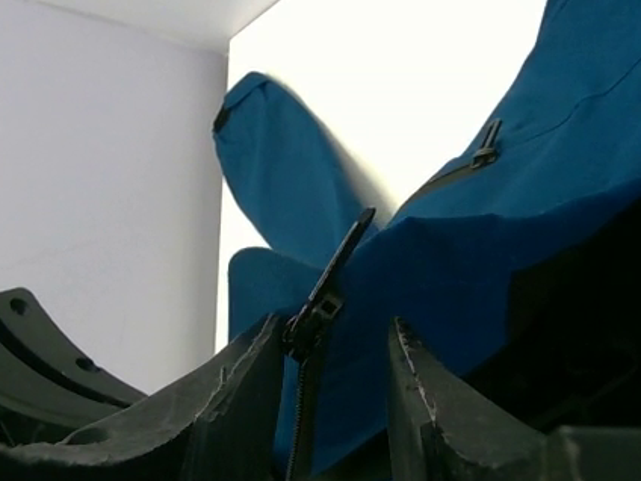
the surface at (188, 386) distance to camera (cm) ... 10
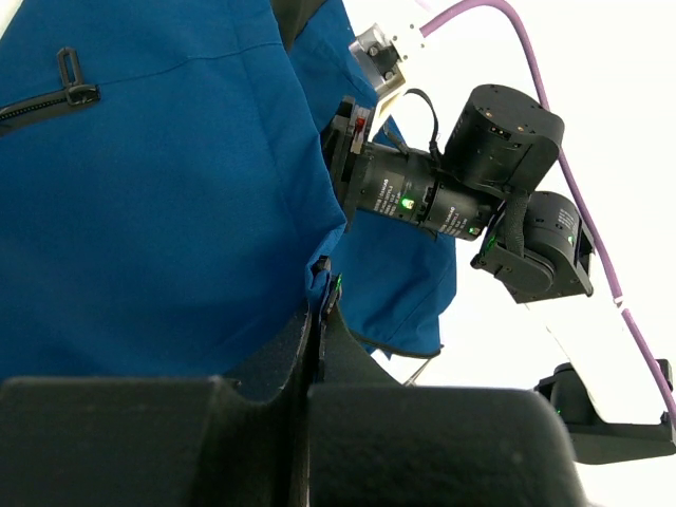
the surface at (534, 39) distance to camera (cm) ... 74
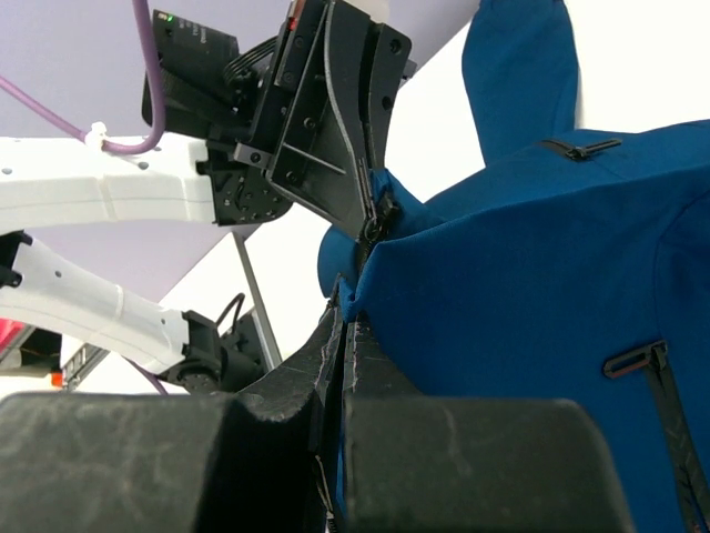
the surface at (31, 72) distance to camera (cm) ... 54
